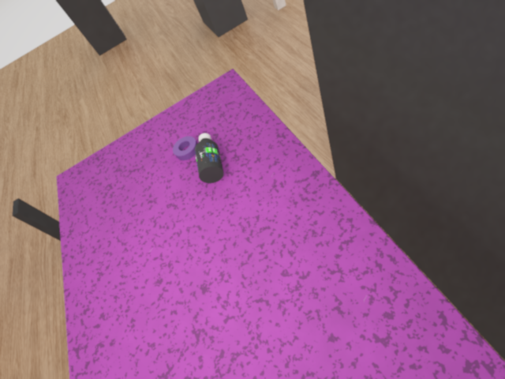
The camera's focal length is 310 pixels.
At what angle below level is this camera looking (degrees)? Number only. 52
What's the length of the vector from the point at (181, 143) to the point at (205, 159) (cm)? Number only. 15
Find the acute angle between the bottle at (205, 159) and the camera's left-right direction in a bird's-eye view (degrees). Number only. 77
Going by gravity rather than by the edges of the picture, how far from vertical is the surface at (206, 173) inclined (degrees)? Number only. 1
